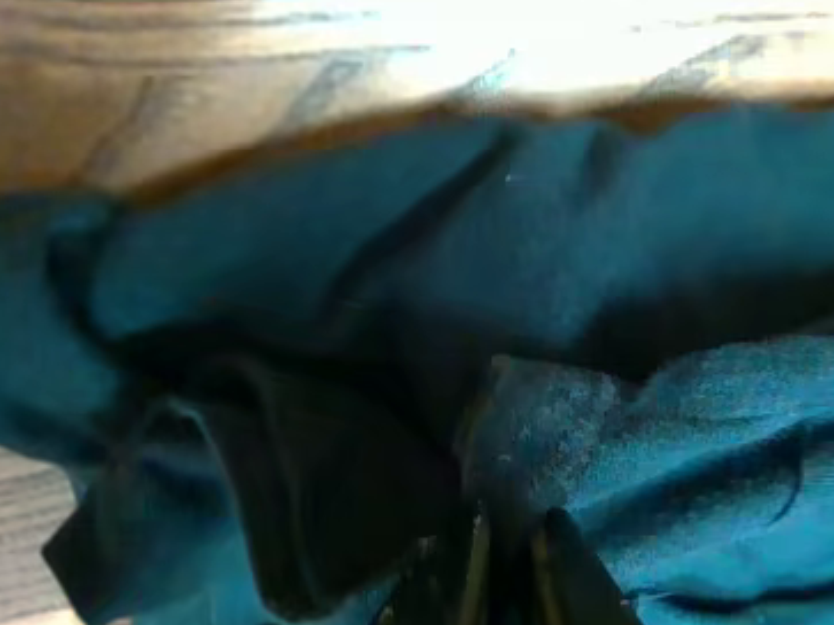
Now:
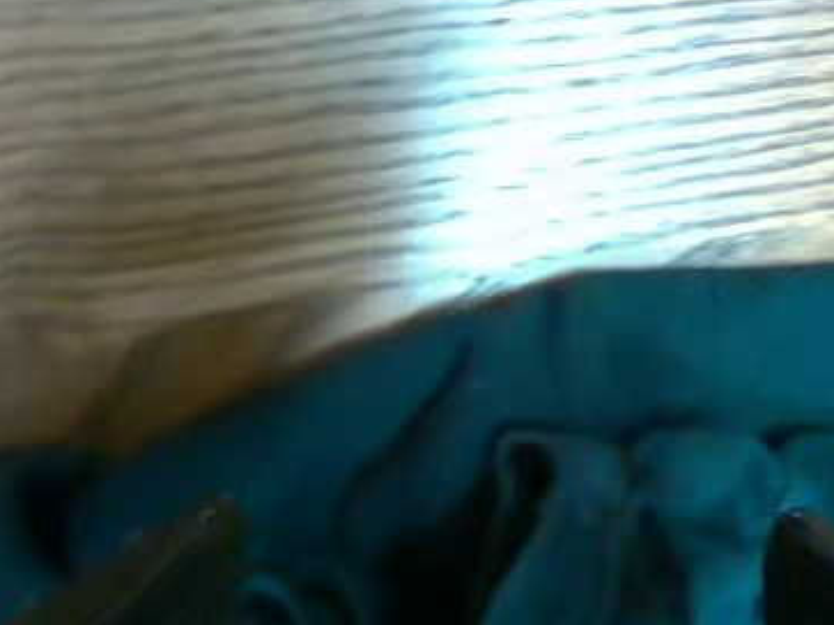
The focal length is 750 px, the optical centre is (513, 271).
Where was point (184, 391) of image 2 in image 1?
[198, 141]
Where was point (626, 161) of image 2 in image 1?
out of view
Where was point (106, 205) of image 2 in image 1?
out of view
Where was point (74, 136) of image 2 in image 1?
out of view
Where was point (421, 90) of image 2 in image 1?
out of view
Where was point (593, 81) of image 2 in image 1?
out of view
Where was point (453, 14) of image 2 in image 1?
out of view
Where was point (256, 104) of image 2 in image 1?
out of view
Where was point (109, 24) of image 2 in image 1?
out of view
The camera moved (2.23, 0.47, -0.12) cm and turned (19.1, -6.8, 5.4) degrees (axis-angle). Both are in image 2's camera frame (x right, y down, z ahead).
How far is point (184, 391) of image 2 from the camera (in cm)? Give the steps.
Same point in image 1: (198, 141)
Lens distortion: small
Without the rotation = (198, 141) rotated by (-19.1, 6.8, -5.4) degrees = (299, 419)
Shift in x = 299 − 184 = 115 px
Pixels from centre = 299 − 513 = -214 px
Depth = (focal length × move right − pixels from centre × move ahead) / shift = (750 × 2.23 − (-214) × (-0.12)) / 115 = (1672.5 − 25.68) / 115 = 1646.82 / 115 = 14.3 cm
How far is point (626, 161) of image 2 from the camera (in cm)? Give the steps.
Same point in image 1: out of view, so can't triangulate
Depth ≈ 15.2 cm
